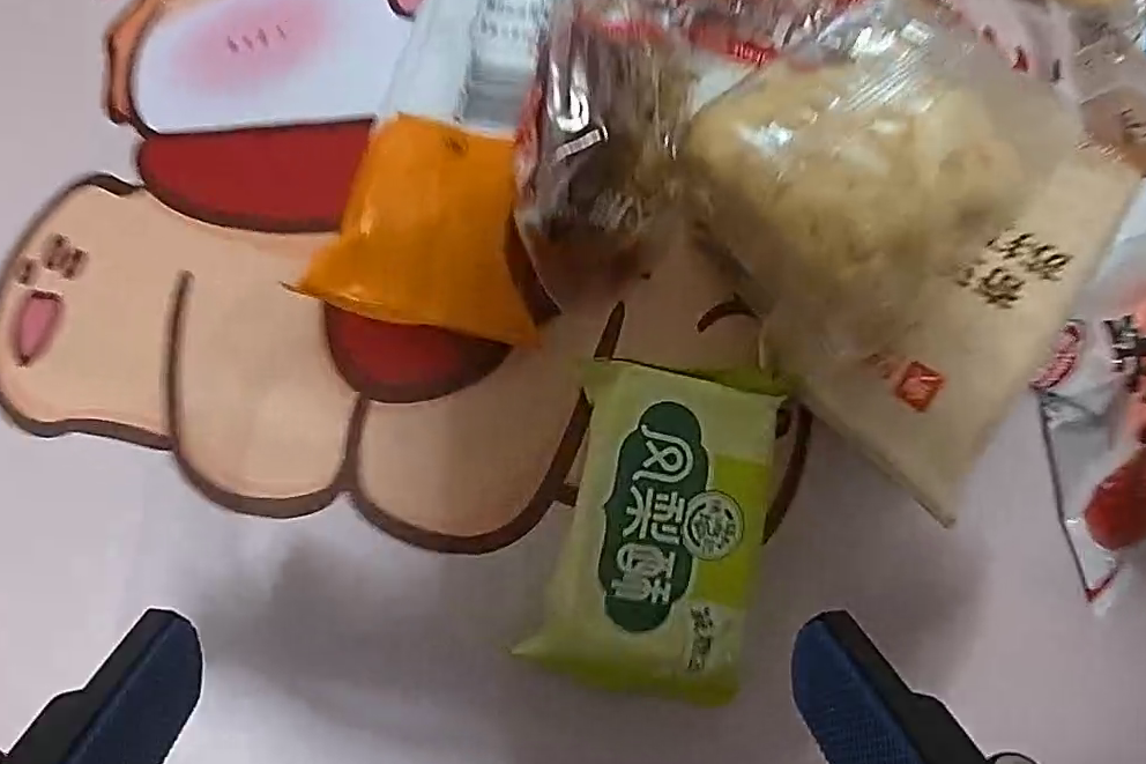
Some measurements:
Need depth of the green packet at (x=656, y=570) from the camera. 12.9 centimetres
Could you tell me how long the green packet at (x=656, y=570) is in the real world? 6.2 centimetres
